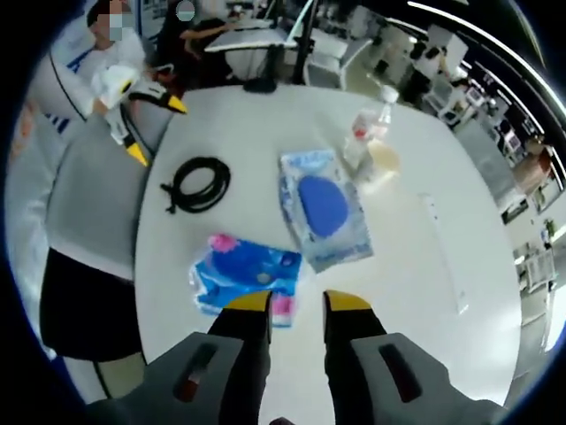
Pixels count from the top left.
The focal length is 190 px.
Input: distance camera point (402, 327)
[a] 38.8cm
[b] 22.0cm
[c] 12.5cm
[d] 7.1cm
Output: b
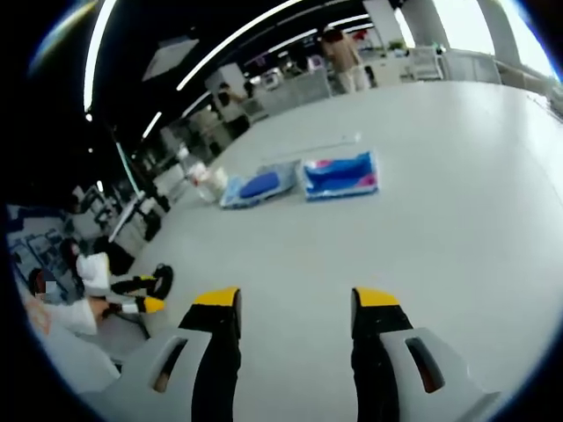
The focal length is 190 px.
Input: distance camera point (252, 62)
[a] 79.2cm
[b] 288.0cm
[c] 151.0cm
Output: b
